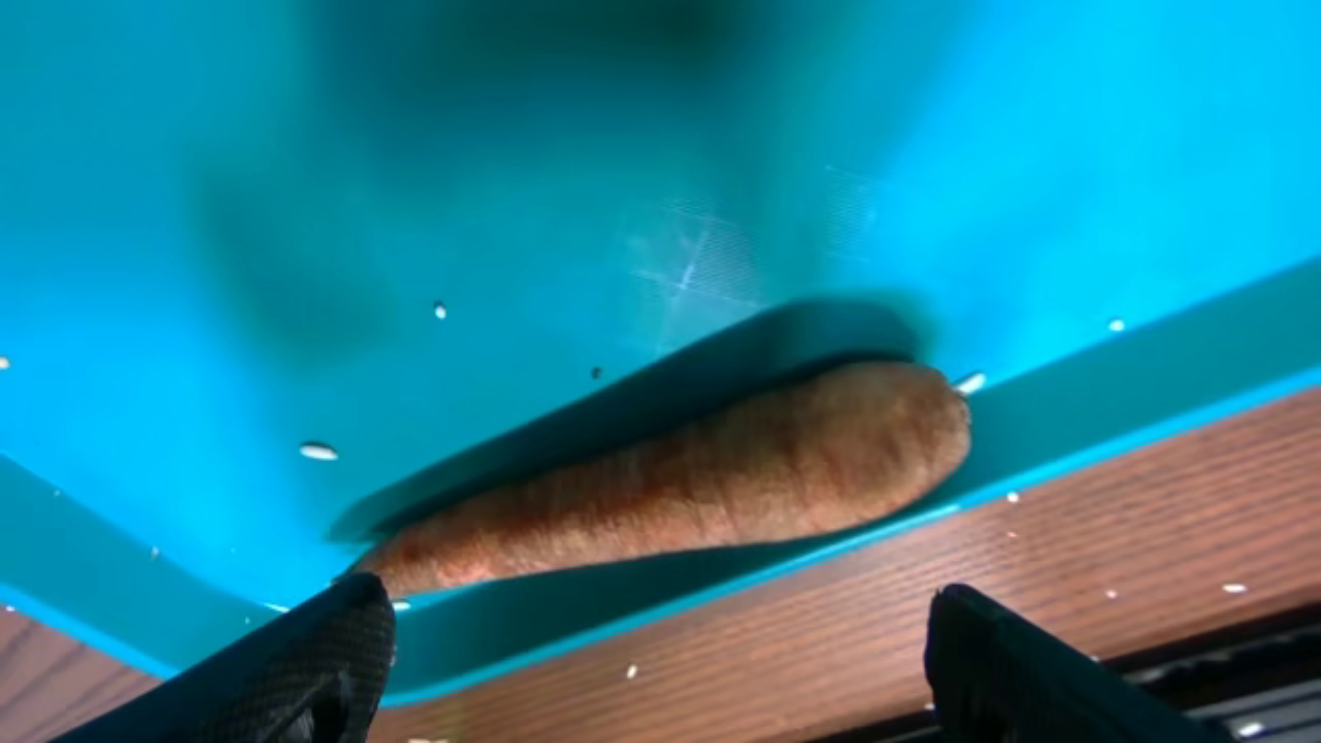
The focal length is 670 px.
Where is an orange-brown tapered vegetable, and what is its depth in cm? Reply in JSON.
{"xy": [810, 461], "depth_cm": 10.5}
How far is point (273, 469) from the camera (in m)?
0.13
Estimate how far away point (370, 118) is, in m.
0.09
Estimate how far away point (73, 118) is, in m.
0.09
